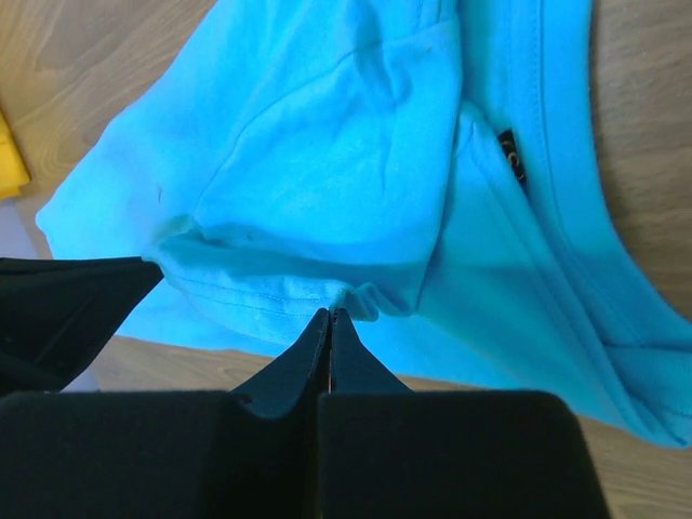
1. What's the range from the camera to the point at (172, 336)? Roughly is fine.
385 millimeters
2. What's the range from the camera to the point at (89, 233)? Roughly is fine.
419 millimeters
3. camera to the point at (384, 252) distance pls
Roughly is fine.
174 millimeters
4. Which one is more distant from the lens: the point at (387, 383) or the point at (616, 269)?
the point at (616, 269)
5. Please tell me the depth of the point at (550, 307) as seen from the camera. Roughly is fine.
138 millimeters
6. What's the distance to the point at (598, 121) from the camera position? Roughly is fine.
118 millimeters
